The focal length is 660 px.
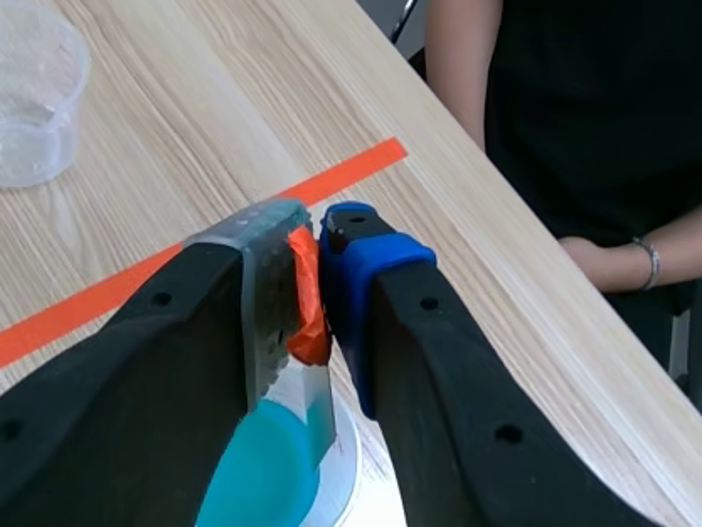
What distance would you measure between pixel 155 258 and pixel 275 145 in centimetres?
12.6

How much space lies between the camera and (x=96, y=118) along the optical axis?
0.465 meters

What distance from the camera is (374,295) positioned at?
0.330 feet

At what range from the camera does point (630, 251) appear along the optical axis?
0.678 metres

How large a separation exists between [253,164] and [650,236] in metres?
0.451

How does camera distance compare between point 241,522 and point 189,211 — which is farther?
point 189,211

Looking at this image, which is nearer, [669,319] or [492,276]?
[492,276]

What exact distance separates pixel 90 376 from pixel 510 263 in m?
0.467

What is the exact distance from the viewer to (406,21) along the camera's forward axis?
821 mm

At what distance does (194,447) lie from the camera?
9.5 cm

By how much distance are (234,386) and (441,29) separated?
655 millimetres

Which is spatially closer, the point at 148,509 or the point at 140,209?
the point at 148,509

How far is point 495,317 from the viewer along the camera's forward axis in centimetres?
49.0

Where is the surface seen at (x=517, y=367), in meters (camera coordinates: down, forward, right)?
(0.075, 0.478, 0.120)

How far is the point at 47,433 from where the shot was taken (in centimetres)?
6.6

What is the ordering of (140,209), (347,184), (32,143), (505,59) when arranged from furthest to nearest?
(505,59), (347,184), (140,209), (32,143)

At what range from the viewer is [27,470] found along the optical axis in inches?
2.41

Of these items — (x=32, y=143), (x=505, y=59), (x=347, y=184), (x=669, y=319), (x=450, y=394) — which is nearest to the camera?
(x=450, y=394)

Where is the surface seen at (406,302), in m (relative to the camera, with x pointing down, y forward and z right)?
(0.005, 0.090, 0.008)

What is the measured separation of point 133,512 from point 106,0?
515 millimetres

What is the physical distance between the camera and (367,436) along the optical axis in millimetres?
428

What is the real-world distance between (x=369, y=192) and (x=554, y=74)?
28.0 cm

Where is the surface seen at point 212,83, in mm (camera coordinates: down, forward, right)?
(-139, 503, -106)
